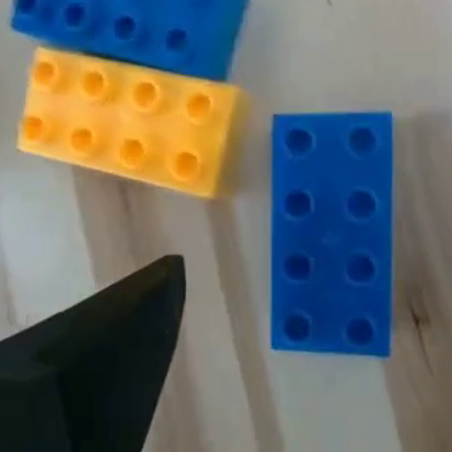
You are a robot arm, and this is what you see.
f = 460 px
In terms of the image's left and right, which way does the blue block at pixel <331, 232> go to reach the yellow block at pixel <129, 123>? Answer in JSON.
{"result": "left"}
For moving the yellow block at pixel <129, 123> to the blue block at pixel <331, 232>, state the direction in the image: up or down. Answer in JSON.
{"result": "down"}
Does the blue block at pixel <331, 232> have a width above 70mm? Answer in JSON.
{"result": false}
